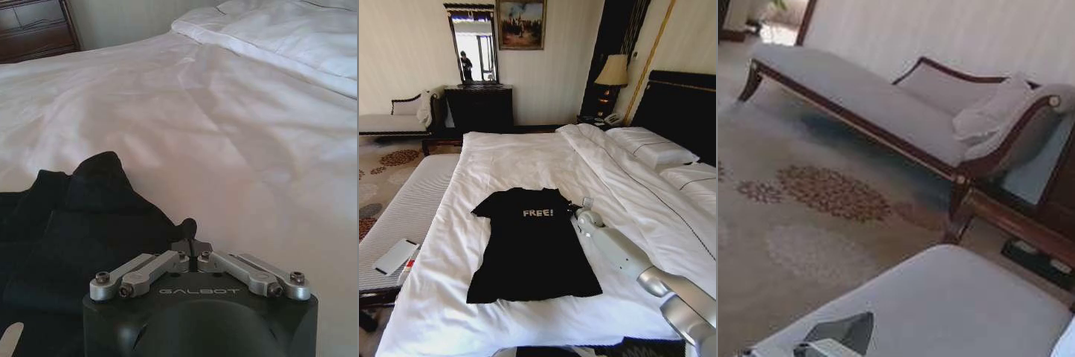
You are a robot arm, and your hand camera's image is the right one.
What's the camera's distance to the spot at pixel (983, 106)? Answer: 3.40m
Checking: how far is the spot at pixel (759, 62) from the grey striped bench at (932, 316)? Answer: 2.63m
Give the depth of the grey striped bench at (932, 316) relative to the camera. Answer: 1.33m
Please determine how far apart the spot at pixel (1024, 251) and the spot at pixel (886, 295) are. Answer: 1.84m
